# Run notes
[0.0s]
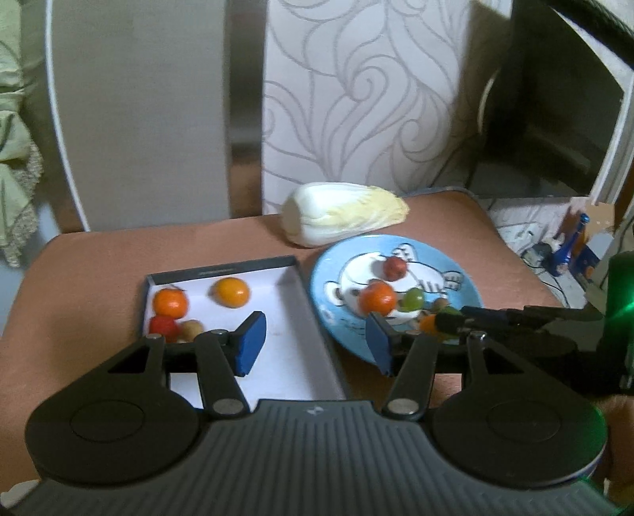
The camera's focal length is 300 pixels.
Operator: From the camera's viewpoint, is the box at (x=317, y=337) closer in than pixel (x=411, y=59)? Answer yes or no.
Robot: Yes.
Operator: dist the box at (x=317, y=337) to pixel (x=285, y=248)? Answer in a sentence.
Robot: My estimate is 15.6 cm.
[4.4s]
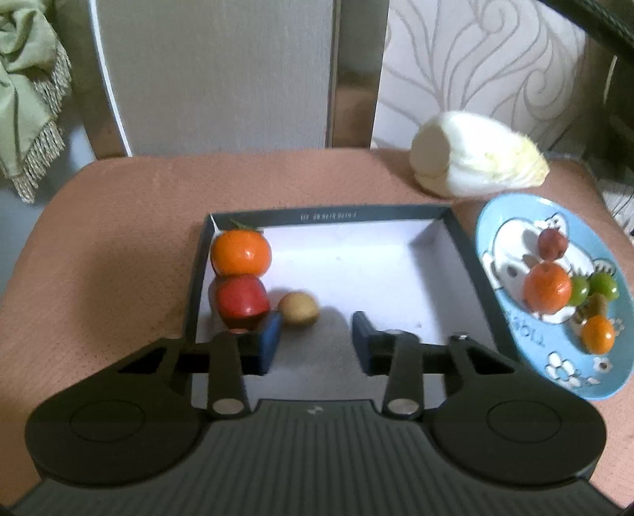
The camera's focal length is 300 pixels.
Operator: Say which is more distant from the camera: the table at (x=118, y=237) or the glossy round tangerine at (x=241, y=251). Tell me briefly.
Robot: Farther: the table
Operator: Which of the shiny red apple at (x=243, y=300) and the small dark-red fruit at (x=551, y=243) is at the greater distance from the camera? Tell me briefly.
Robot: Probably the small dark-red fruit.
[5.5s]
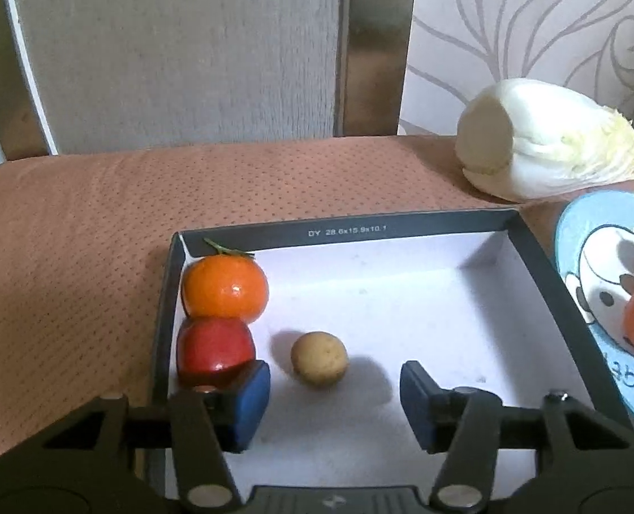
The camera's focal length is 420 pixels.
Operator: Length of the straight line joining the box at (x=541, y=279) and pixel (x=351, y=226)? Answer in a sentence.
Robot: I get 9.3 cm.
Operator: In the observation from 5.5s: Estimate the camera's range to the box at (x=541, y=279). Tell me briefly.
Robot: Somewhere near 17.9 cm.
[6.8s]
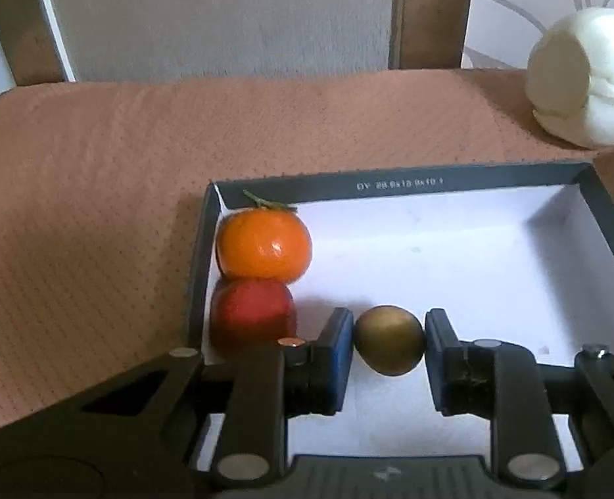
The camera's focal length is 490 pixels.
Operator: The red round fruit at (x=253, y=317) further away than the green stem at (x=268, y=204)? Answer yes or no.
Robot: No.
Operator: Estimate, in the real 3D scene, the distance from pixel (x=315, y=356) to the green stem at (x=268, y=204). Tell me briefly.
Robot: Around 10.5 cm, point to point.
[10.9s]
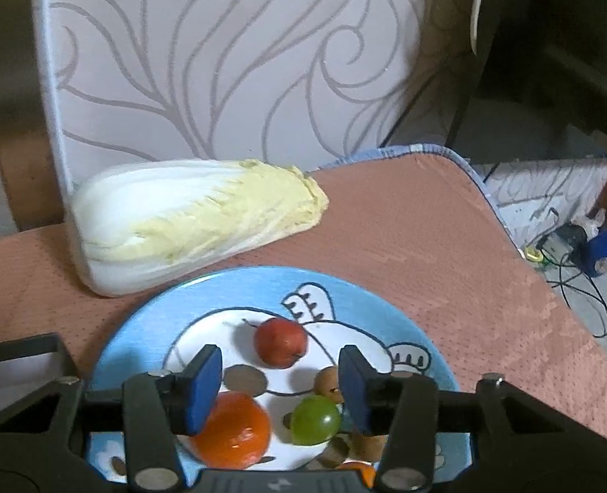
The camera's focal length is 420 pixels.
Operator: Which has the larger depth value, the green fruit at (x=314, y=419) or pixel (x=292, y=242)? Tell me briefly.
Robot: Pixel (x=292, y=242), by depth.
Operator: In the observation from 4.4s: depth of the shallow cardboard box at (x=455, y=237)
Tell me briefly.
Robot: About 18.9 cm.
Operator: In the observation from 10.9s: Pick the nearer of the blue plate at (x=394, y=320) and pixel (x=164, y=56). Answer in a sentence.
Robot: That's the blue plate at (x=394, y=320).
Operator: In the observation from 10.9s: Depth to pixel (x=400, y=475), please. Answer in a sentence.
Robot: I'd estimate 6.2 cm.
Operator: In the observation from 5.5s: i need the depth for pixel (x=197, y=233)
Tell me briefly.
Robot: Roughly 18.5 cm.
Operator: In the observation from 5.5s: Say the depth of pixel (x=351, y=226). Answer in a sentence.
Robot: The camera is 19.2 cm from pixel (x=351, y=226).
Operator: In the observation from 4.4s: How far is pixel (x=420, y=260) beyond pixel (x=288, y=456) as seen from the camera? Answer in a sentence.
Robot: It's 16.3 cm deeper.
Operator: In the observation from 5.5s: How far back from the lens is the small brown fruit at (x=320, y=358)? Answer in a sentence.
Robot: It's 16.1 cm away.
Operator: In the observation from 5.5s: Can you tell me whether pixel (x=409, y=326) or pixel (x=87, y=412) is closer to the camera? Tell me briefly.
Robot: Pixel (x=87, y=412), I think.
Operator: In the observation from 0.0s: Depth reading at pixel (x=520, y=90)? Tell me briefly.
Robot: Close to 44.2 cm.
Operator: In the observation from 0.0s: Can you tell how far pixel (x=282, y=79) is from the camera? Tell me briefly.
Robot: About 41.7 cm.
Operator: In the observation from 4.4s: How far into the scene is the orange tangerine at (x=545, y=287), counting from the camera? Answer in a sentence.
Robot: I'd estimate 16.2 cm.
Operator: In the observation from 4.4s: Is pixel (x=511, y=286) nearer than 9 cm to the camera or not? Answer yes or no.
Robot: No.
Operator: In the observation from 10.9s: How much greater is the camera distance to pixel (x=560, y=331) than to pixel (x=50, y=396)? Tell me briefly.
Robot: 22.5 cm farther.
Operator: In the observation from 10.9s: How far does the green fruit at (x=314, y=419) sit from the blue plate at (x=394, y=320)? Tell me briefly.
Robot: Roughly 8.3 cm in a straight line.
